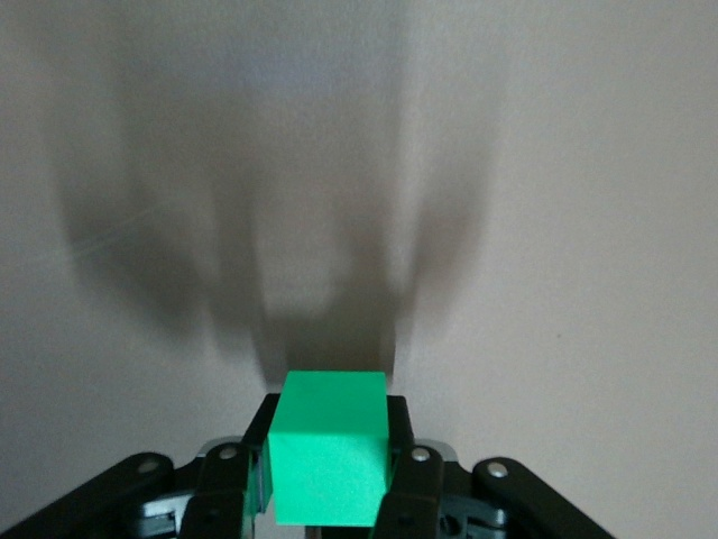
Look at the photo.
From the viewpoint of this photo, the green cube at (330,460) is thirteen centimetres away.
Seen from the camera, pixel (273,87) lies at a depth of thirteen centimetres.
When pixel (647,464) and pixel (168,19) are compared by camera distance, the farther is pixel (647,464).
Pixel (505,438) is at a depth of nineteen centimetres.
